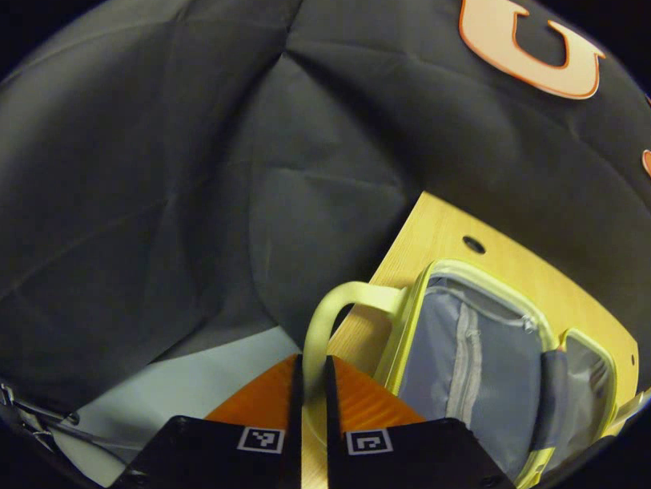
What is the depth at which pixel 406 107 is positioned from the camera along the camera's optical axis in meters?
0.456

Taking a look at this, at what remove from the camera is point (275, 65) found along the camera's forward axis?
0.431 m

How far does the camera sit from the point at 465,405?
5.96 inches

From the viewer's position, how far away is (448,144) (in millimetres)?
467

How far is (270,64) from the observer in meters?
0.423

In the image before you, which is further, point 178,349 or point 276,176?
point 178,349

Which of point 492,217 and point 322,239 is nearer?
point 492,217

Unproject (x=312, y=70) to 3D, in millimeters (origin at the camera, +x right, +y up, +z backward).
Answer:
(-24, 444, -452)

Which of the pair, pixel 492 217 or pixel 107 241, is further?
pixel 492 217

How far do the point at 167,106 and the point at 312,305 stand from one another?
2.362 feet

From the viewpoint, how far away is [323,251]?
2.288 feet

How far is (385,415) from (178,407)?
38.89 inches

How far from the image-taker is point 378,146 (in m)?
0.557

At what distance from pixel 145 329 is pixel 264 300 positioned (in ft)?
1.288

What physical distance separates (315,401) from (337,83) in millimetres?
619

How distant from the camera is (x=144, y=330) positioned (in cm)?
54.2

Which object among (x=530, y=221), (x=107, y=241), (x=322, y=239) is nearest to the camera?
(x=107, y=241)

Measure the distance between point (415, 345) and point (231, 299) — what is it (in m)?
0.659

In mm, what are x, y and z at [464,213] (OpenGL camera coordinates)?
(343, 89, -562)

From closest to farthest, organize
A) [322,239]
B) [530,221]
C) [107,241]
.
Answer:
[107,241] < [530,221] < [322,239]

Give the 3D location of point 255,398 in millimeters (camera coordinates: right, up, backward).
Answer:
(-29, -73, -87)

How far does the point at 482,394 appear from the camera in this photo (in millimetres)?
161

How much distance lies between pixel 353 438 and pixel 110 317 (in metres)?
0.673
